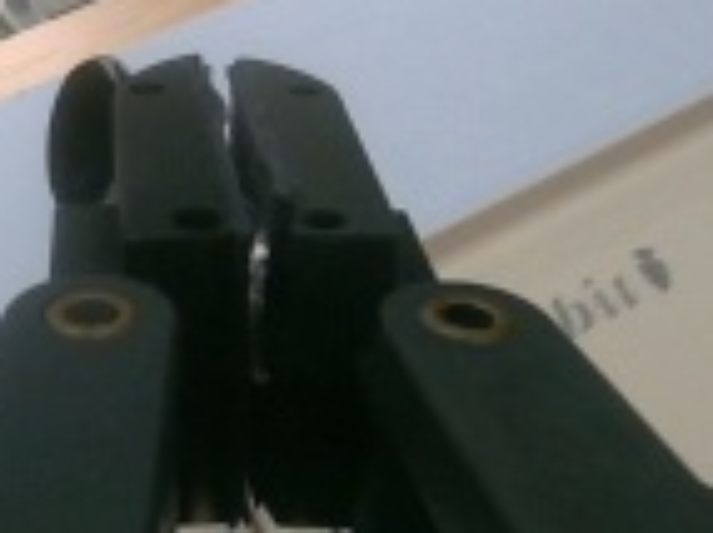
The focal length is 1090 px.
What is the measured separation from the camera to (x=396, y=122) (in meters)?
0.460

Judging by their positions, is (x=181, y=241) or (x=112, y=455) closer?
(x=112, y=455)

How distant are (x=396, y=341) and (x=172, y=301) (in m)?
0.020

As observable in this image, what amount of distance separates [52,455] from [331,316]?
32mm

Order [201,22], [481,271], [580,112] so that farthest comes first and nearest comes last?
[201,22], [580,112], [481,271]

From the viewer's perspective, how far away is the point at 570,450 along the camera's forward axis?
69 mm

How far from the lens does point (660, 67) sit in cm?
46.7

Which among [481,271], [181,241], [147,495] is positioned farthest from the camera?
[481,271]

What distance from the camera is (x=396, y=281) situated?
91 mm

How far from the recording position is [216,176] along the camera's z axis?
3.78 inches

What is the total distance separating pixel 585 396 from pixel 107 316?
3.3cm

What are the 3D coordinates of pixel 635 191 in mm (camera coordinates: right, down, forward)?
(96, -27, 407)

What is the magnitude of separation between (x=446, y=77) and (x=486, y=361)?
16.32 inches

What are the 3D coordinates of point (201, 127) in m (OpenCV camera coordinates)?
(-0.016, -0.014, 0.107)

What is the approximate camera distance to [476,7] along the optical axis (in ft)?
1.705

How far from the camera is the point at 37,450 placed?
0.207 ft

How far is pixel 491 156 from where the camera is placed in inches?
17.18

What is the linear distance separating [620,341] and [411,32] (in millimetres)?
208

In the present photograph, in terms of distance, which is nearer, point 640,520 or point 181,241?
point 640,520

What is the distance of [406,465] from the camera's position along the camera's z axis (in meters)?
0.076

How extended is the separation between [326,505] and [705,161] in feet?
1.147

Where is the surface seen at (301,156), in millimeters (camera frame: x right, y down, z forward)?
(-5, -10, 101)

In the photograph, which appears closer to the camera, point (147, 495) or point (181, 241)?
point (147, 495)
